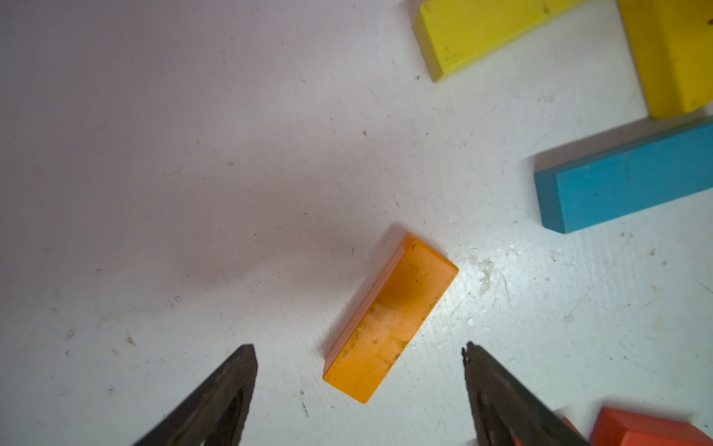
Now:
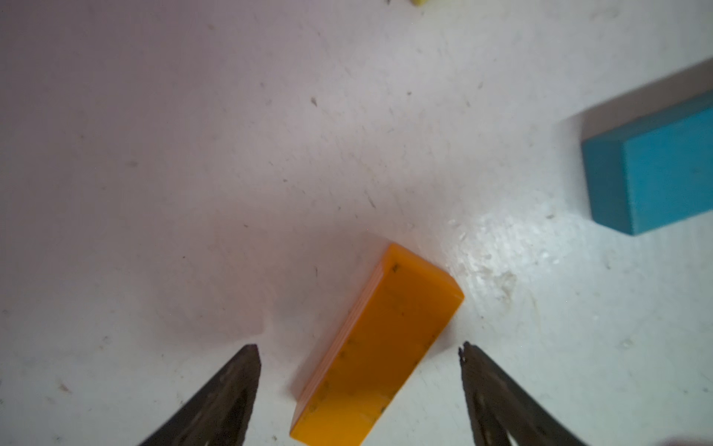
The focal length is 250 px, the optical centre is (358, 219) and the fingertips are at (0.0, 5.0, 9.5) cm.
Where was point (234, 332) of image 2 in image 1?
[283, 296]
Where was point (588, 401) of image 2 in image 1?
[544, 364]
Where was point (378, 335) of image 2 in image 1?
[397, 296]
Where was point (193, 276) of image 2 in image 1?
[259, 249]
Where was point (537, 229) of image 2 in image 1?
[507, 230]
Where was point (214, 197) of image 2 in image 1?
[285, 192]
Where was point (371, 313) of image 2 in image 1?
[394, 279]
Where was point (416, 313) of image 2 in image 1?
[425, 280]
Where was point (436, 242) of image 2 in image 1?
[439, 234]
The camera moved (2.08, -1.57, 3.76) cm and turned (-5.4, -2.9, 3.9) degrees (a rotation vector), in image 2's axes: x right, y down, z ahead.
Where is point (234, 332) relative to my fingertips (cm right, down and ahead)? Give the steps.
Same point in image 1: (283, 296)
Lens distortion: small
With the camera's turn undone = (283, 296) rotated by (5.4, 2.9, -3.9) degrees = (303, 274)
Parallax in x = 303 - 234 = 69 px
Pixels from centre = 303 - 358 = -55 px
Depth = (focal length · move right - pixels from centre · move ahead) / parallax = (250 · 2.08 - (-55) · 3.76) / 69 = (520 - (-206.8)) / 69 = 726.8 / 69 = 10.5 cm
Right of the camera ≈ -5.2 cm
Down from the camera ≈ 4.5 cm
Offset = (right, down, depth) - fingertips = (-5.2, 4.5, 10.5) - (0.0, 5.0, 9.5) = (-5.2, -0.5, 1.0) cm
If I closed now, would that point be between the fingertips? no
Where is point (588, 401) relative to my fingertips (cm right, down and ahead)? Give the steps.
Same point in image 1: (544, 364)
Lens distortion: small
With the camera's turn undone = (544, 364) rotated by (5.4, 2.9, -3.9) degrees = (564, 326)
Parallax in y = 326 - 401 = -75 px
Pixels from centre = 326 - 219 = 107 px
Depth = (focal length · move down - pixels from centre · move ahead) / parallax = (250 · (-1.57) - 107 · 3.76) / (-75) = (-392.5 - 402.32) / (-75) = -794.82 / (-75) = 10.6 cm
Right of the camera ≈ 9.8 cm
Down from the camera ≈ 7.3 cm
Offset = (right, down, depth) - fingertips = (9.8, 7.3, 10.6) - (0.0, 5.0, 9.5) = (9.8, 2.3, 1.1) cm
If I closed now, would that point be between the fingertips? no
